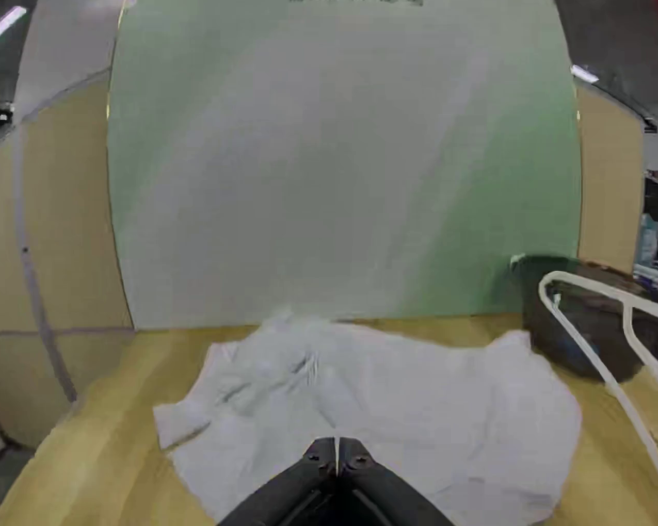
Can you tell how much farther the camera is from the surface at (388, 113) than from the surface at (196, 457)? Roughly 10.3 in farther from the camera.
i need the depth for the surface at (133, 323) Close to 24.7 in.
From where this photo was taken, how far away is the surface at (331, 329)? It's roughly 22.9 in from the lens.
